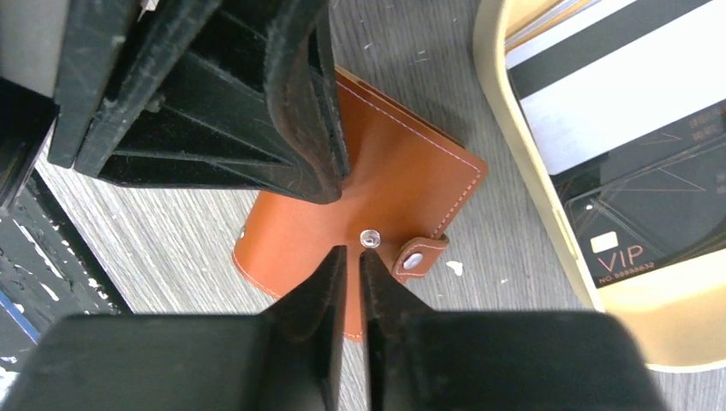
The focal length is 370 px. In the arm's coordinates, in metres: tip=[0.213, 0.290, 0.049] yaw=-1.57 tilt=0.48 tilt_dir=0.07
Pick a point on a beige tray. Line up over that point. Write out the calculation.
Beige tray: pixel (669, 301)
Spot straight below the gripper: (352, 243)
Gap right in the picture ~ 0.157 m
Gap up in the picture ~ -0.039 m
Picture right, in the arm's axes = (cos(yaw), sin(yaw)) = (cos(-1.57), sin(-1.57)) = (0.001, -1.000)
Picture up, in the arm's axes = (-sin(yaw), cos(yaw)) = (1.000, 0.001)
Move = gap right * picture right + gap up * picture up = 0.157 * (0.001, -1.000) + (-0.039) * (1.000, 0.001) = (-0.039, -0.157) m
Goal = tip + move = (0.213, 0.290) + (-0.039, -0.157) = (0.174, 0.133) m
Length of the move = sqrt((-0.039)**2 + (-0.157)**2) = 0.162 m
Lined up already (within 0.02 m)? 0.162 >= 0.02, so no
